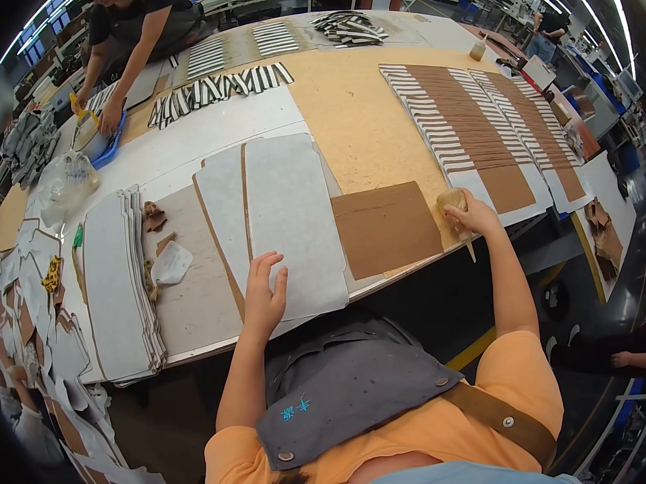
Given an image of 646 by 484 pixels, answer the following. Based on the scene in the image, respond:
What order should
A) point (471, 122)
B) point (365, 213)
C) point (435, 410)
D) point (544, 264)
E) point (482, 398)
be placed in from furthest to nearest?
1. point (544, 264)
2. point (471, 122)
3. point (365, 213)
4. point (435, 410)
5. point (482, 398)

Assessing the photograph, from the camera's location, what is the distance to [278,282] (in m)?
0.37

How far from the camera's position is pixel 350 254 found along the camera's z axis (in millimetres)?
481

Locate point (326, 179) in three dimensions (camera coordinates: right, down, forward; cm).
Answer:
(0.7, -13.6, 53.6)

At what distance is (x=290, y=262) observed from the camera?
18.54 inches

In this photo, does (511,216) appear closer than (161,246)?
No

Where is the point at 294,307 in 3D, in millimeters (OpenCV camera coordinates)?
(-52, 119, 442)

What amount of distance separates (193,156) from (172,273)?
0.989 ft

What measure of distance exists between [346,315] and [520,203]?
22.58 inches

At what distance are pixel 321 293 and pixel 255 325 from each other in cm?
15.3

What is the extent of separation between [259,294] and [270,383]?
224mm

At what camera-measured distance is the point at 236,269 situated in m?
0.47

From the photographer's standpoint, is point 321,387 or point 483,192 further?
point 483,192

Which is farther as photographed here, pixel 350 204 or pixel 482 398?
pixel 350 204

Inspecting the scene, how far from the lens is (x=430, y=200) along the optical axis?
0.53 meters

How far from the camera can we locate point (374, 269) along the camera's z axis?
47.1 cm

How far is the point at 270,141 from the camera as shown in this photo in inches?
22.13

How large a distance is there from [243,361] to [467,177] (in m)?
0.63

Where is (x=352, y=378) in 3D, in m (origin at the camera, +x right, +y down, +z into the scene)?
(0.034, 0.169, 0.273)

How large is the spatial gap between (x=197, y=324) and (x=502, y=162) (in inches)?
34.52

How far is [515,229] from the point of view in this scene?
1.24 metres

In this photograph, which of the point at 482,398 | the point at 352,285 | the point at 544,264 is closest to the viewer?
the point at 482,398

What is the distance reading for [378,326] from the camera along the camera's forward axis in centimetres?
52.0
